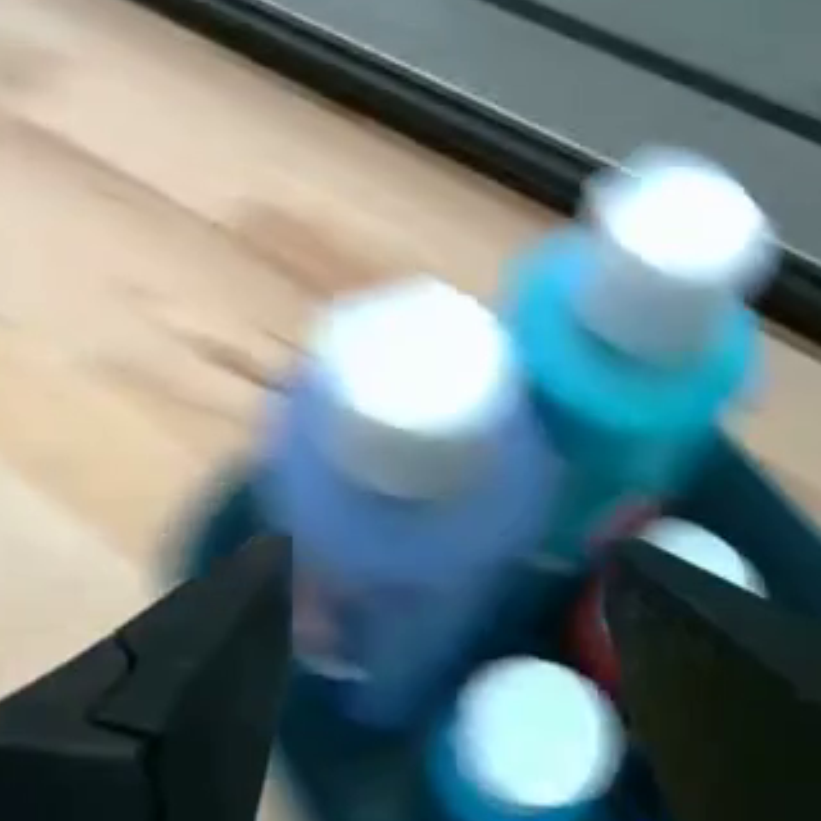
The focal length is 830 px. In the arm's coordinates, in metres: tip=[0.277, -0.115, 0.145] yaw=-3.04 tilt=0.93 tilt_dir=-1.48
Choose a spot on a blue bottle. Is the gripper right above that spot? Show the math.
Blue bottle: at (627, 316)
Where the gripper would land: (398, 781)
Error right in the picture ≈ 0.031 m
Error up in the picture ≈ 0.047 m
Picture right, in the arm's axes = (cos(yaw), sin(yaw)) = (cos(-3.04), sin(-3.04)) = (-0.995, -0.101)
Picture up, in the arm's axes = (-sin(yaw), cos(yaw)) = (0.101, -0.995)
Move = error right * picture right + error up * picture up = 0.031 * (-0.995, -0.101) + 0.047 * (0.101, -0.995) = (-0.026, -0.050) m
Goal = tip + move = (0.277, -0.115) + (-0.026, -0.050) = (0.251, -0.165) m
Length of the move = sqrt((-0.026)^2 + (-0.050)^2) = 0.056 m
Lined up (within 0.02 m)? 0.056 >= 0.02, so no
